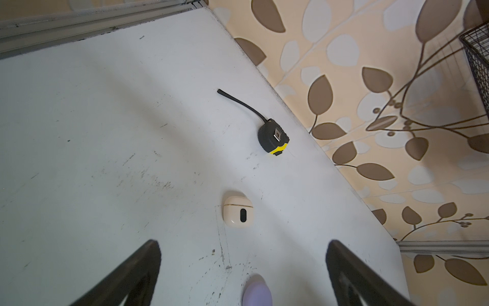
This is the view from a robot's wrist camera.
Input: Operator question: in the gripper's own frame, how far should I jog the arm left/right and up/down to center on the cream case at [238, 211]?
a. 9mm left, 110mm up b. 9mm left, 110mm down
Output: b
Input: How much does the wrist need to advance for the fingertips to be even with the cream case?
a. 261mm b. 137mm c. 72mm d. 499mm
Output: b
